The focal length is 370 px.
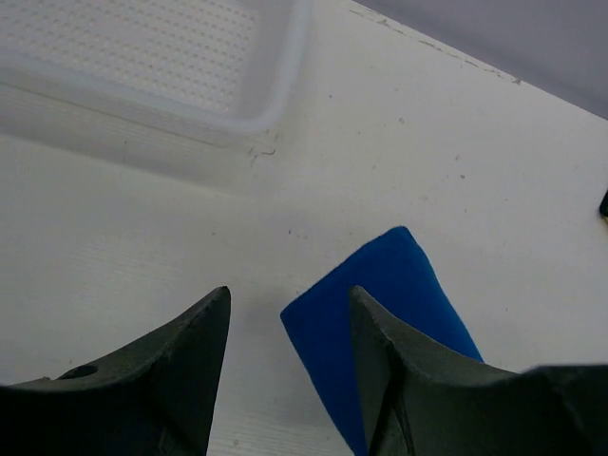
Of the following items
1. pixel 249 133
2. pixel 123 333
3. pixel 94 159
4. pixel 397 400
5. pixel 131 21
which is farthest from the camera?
pixel 131 21

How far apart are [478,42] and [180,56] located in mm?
421

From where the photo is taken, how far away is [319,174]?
1.369ft

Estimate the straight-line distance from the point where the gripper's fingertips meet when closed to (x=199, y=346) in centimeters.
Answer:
5.1

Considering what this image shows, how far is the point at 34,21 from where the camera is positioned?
0.363 meters

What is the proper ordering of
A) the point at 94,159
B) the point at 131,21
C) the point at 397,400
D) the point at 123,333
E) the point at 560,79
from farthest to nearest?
the point at 560,79 → the point at 131,21 → the point at 94,159 → the point at 123,333 → the point at 397,400

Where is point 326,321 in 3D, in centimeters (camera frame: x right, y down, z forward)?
(0.8, 4.7, 19.1)

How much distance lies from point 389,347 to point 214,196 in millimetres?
316

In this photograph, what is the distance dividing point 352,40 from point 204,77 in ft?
0.683

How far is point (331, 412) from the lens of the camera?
188 mm

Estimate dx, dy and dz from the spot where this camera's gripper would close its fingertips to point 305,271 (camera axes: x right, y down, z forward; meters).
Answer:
(0.003, 0.017, 0.234)

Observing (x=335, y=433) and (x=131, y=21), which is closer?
(x=335, y=433)

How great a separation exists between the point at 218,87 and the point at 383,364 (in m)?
0.385

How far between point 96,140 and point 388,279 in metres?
0.313

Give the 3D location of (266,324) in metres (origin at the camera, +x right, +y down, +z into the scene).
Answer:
(-0.042, 0.090, 0.357)

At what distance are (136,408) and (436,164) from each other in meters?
0.465

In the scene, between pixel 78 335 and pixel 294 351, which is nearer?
pixel 78 335

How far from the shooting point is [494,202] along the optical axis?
486 millimetres

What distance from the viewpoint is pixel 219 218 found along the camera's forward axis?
1.213 feet

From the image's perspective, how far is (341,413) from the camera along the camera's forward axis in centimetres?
18.6

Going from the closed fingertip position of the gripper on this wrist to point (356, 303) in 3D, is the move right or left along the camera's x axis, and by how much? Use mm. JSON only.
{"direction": "right", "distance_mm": 24}

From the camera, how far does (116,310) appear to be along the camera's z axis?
1.053 ft

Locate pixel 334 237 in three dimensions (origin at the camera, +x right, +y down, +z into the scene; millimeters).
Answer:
(27, 6, 403)

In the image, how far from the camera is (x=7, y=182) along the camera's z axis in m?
0.321

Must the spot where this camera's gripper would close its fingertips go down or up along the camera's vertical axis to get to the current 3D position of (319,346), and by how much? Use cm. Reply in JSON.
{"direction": "down", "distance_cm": 3.5}

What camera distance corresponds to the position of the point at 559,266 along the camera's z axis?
1.613 feet

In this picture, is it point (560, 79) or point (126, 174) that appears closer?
point (126, 174)
